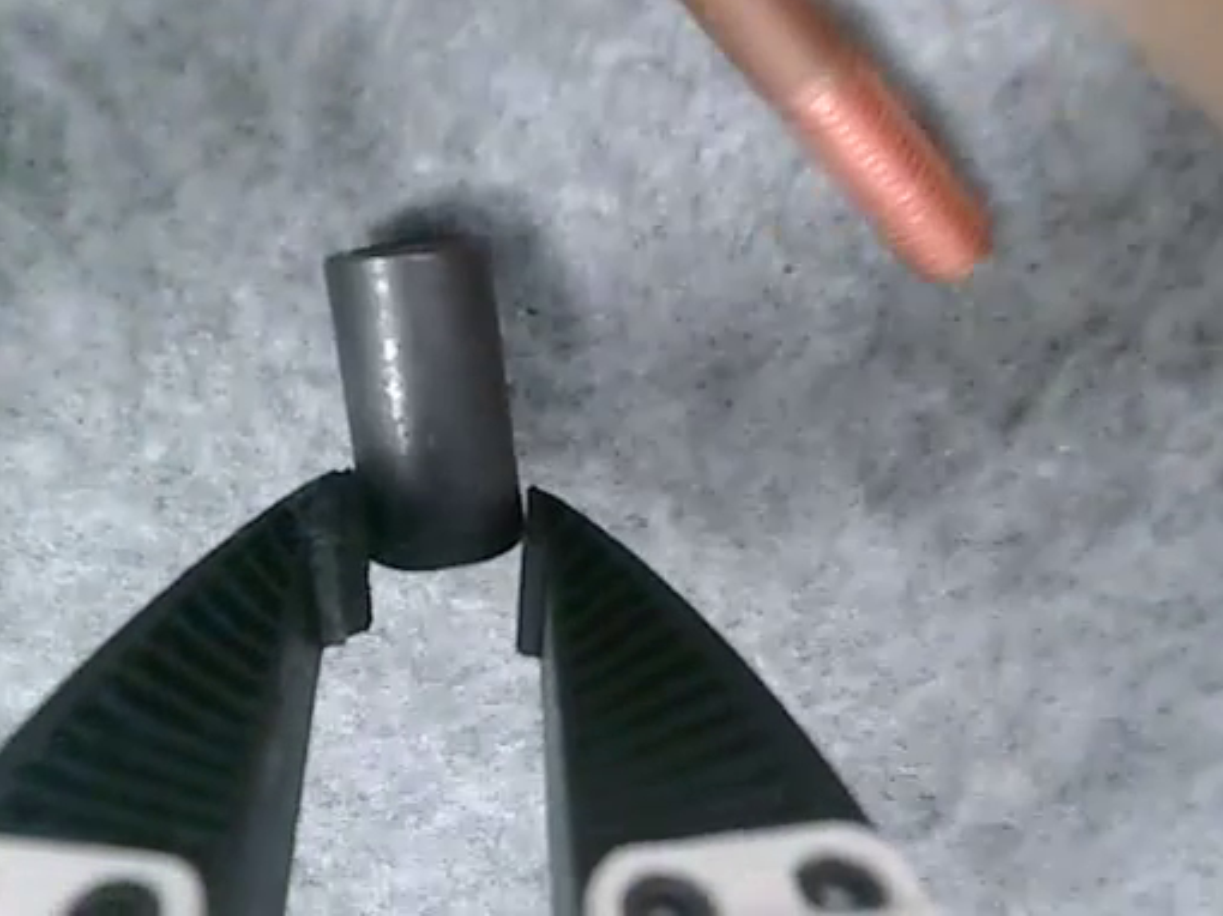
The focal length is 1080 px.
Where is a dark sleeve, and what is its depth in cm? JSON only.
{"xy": [420, 401], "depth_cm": 10.9}
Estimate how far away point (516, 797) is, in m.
0.172
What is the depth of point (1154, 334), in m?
0.128
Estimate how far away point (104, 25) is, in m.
0.114
